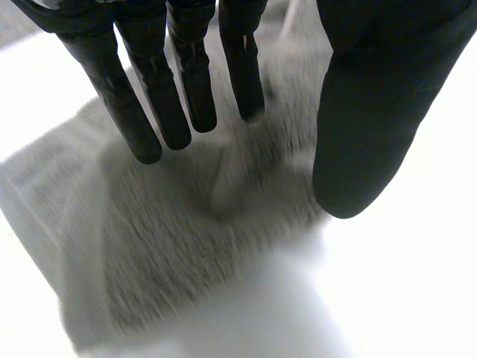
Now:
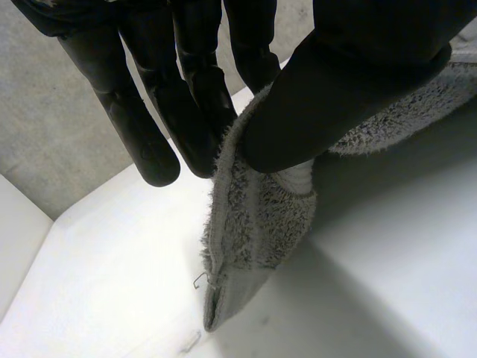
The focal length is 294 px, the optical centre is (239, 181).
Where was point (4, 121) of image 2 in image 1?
out of view
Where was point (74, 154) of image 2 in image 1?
out of view
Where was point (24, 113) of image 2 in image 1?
out of view
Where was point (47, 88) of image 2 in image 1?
out of view
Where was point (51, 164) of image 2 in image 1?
out of view
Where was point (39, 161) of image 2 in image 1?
out of view
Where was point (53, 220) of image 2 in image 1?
out of view
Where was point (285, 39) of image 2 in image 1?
out of view
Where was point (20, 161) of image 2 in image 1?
out of view
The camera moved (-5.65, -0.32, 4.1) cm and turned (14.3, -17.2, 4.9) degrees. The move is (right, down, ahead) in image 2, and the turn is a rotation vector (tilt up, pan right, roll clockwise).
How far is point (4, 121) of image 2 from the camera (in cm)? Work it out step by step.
In image 1: out of view, so can't triangulate
Depth ≈ 58.6 cm
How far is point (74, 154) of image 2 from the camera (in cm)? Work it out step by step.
In image 1: out of view, so can't triangulate
Depth ≈ 64.7 cm
